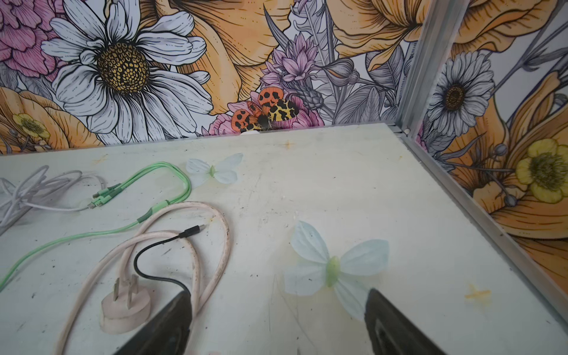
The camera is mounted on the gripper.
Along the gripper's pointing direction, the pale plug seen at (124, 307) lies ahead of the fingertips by 0.049m.
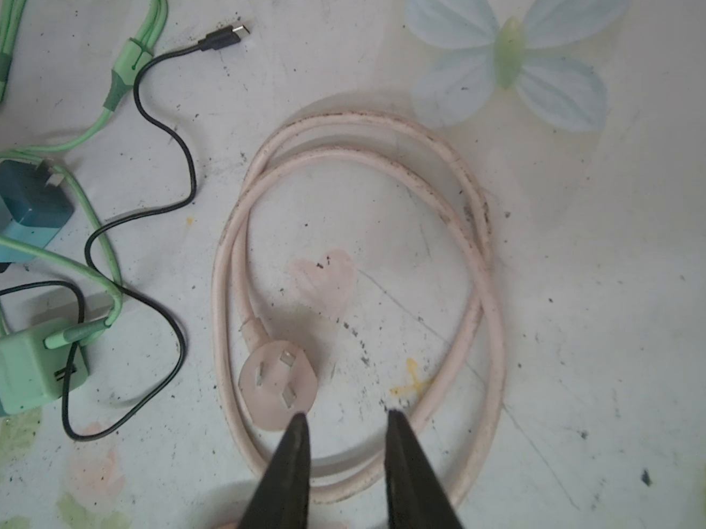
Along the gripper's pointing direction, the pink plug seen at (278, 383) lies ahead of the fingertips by 0.053m.
